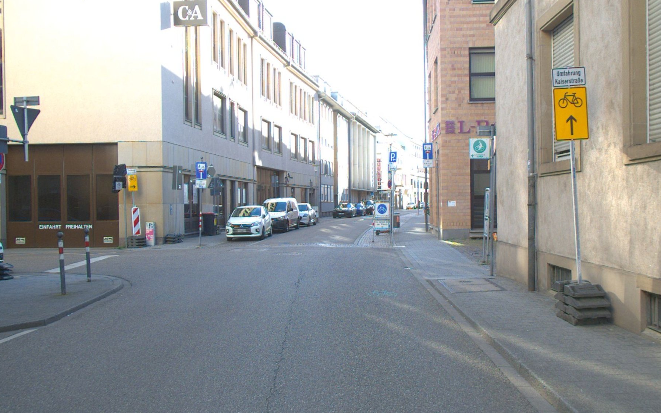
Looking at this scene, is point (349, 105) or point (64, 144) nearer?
point (64, 144)

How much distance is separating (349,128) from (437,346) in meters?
69.4

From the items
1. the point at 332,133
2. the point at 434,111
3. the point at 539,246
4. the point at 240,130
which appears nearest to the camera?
the point at 539,246

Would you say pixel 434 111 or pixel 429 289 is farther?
pixel 434 111

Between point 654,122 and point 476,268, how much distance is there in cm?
769

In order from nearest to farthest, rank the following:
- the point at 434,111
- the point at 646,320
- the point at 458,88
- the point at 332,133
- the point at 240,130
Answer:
the point at 646,320, the point at 458,88, the point at 434,111, the point at 240,130, the point at 332,133

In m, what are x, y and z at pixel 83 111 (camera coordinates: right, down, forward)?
(-10.01, -3.67, 24.24)

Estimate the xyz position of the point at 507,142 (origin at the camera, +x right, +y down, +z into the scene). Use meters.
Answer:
(3.48, -1.21, 11.59)

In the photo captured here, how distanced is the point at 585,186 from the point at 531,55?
278cm

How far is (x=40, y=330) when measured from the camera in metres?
8.10

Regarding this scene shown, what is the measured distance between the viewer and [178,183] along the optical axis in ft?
80.8

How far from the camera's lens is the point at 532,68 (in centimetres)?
961

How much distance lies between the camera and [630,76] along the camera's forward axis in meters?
6.75

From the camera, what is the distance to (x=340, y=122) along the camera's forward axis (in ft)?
230

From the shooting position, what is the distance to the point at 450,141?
23.6 metres

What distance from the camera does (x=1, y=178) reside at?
45.4 feet

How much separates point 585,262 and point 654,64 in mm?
2617

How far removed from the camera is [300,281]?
38.4ft

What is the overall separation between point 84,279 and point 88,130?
12.6m

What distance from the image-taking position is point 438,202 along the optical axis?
2629cm

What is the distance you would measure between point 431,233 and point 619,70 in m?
21.3

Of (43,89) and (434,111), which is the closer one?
(43,89)

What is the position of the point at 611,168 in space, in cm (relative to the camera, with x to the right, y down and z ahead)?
(340, -44, 712)
